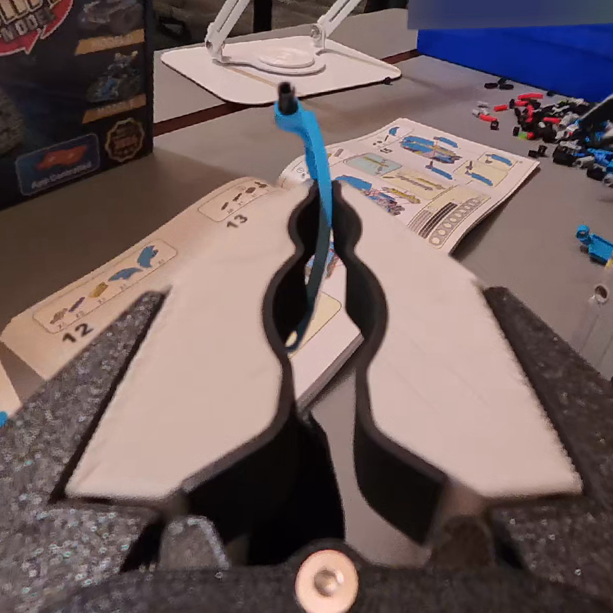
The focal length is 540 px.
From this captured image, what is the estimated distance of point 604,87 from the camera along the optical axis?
529 millimetres

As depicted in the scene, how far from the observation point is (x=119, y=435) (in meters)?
0.074

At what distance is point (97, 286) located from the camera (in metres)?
0.264

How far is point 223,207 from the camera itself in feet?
0.985

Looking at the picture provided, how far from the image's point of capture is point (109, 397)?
0.079m
